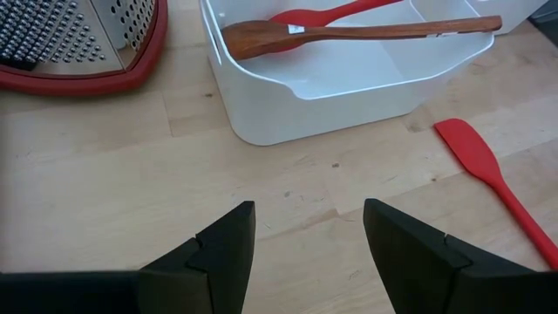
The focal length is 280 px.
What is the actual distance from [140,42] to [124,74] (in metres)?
0.029

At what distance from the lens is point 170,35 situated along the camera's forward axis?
10.14 inches

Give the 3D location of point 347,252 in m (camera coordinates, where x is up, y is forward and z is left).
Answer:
(-0.063, 0.192, -0.045)

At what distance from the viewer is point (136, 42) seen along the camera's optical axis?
0.670 feet

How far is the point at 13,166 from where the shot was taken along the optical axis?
0.589 ft

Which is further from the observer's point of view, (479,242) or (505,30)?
(505,30)

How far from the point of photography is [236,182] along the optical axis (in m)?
0.201

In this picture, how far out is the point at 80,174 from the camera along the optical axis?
0.185 metres

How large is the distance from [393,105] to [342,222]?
0.350 feet

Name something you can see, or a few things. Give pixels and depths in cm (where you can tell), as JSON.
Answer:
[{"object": "white tray", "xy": [349, 87]}, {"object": "brown spoon", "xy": [349, 34], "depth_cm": 22.0}, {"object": "red spoon", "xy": [305, 15], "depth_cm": 24.2}]

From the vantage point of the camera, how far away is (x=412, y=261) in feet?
0.240

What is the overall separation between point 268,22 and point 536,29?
384mm

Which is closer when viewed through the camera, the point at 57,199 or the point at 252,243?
the point at 252,243

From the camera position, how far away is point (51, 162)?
0.605 feet

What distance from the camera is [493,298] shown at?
0.049 meters

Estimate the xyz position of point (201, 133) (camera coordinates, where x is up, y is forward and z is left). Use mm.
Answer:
(20, 216, 61)

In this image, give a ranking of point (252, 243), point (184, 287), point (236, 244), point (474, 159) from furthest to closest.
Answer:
point (474, 159), point (252, 243), point (236, 244), point (184, 287)

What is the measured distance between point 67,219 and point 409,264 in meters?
0.190
